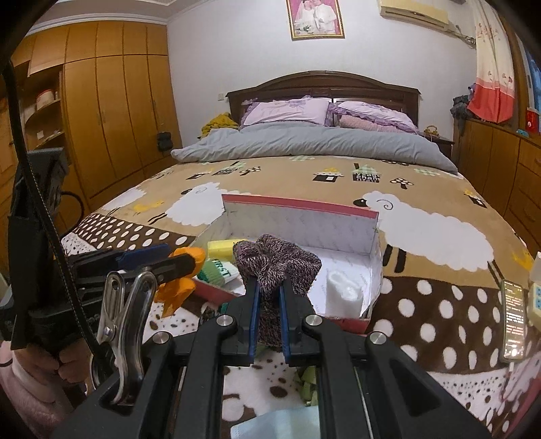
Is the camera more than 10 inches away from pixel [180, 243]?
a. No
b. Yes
b
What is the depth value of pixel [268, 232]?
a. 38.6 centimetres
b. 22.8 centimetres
a
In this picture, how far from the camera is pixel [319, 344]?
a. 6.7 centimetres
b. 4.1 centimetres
a
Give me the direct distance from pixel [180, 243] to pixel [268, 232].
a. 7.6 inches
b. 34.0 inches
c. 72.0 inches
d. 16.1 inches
a
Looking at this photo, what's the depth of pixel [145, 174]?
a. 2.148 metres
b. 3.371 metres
a
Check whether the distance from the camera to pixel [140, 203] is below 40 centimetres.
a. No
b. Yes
a
